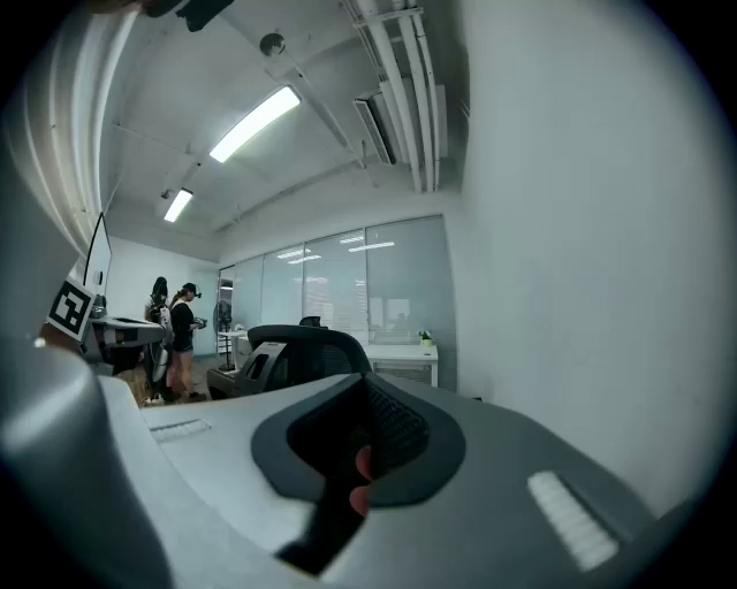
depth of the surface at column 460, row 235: 1.87 m
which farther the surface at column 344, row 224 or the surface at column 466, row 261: the surface at column 344, row 224
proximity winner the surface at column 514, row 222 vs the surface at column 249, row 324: the surface at column 514, row 222
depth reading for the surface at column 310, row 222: 2.71 m
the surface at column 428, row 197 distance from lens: 2.05 m
